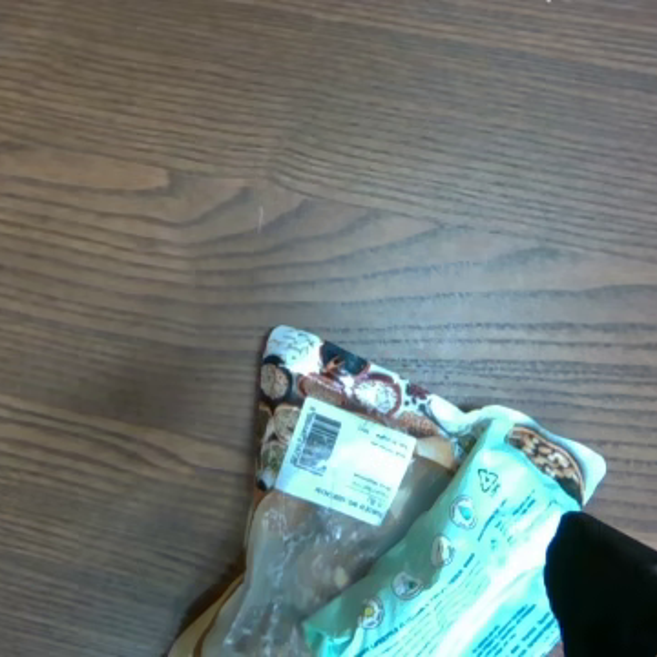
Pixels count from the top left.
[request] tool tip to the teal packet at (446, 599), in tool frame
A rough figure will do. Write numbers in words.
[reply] right by three inches, down by five inches, forward by three inches
